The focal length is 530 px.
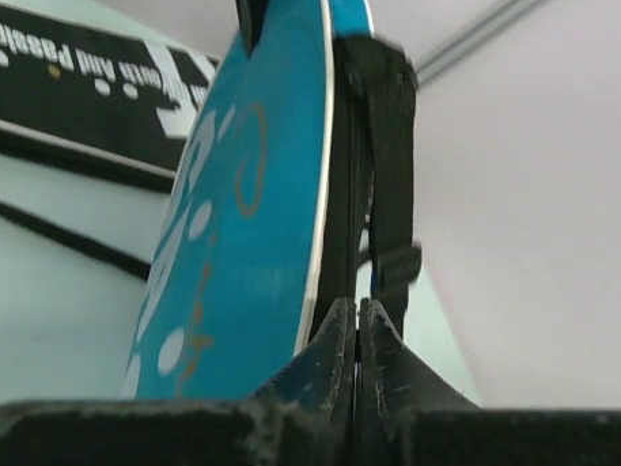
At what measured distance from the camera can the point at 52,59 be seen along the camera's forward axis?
16.20 inches

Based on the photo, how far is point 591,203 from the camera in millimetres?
674

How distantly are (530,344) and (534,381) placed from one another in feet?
0.16

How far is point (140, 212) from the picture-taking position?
418 mm

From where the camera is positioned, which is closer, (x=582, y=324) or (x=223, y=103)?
(x=223, y=103)

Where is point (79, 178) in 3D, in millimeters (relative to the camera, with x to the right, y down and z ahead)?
(-162, -38, 392)

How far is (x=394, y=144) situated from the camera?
189mm

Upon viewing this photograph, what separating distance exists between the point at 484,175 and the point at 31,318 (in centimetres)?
63.4

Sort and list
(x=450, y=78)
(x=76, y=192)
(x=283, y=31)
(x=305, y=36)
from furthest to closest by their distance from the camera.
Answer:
(x=450, y=78) → (x=76, y=192) → (x=283, y=31) → (x=305, y=36)

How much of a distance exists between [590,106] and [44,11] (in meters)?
0.64

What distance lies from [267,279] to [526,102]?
683 millimetres

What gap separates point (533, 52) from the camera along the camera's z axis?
74.8cm

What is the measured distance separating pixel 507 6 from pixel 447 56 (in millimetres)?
110

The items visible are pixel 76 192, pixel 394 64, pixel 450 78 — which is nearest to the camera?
pixel 394 64

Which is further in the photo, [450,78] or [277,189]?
[450,78]

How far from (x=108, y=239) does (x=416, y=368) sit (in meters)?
0.33

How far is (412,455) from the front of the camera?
0.03 metres

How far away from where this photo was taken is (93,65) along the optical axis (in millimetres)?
442

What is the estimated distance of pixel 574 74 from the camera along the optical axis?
70.9cm

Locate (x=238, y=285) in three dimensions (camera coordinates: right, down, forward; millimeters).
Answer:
(-26, 20, 198)

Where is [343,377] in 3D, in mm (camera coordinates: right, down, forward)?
(6, 25, 90)

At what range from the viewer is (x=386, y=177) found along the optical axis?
0.619 ft

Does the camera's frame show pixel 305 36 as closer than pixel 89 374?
Yes
